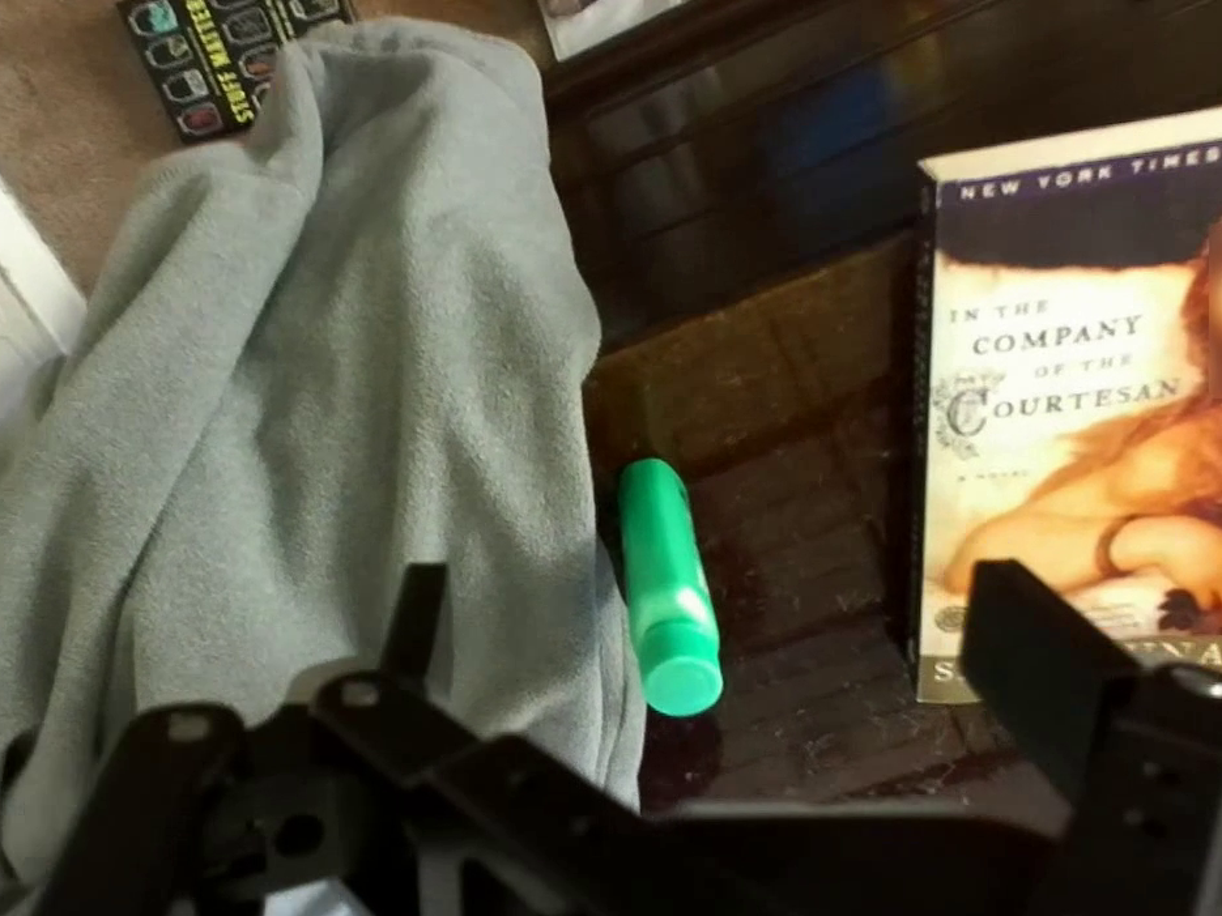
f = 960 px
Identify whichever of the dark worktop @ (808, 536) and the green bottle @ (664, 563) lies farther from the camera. the dark worktop
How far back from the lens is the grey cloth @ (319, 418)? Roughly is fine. about 32cm
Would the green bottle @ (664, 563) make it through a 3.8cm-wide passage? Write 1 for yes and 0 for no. 1
